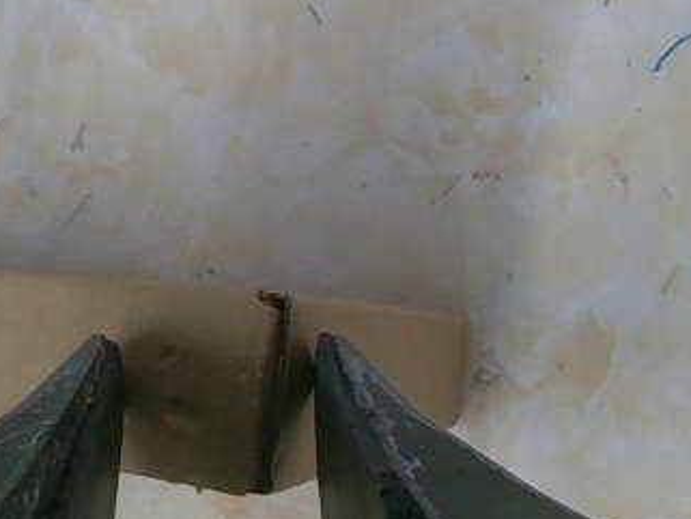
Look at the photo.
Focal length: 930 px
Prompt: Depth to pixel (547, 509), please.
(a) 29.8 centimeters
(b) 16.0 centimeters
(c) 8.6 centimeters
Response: c

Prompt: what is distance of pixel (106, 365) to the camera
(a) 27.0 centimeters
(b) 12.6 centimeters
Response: b

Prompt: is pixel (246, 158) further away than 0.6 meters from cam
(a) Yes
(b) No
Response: b

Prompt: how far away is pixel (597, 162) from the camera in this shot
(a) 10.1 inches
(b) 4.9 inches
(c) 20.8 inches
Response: a

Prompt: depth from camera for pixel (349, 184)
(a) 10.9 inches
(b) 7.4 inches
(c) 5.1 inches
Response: a

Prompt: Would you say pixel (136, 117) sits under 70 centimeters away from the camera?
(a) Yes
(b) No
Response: a

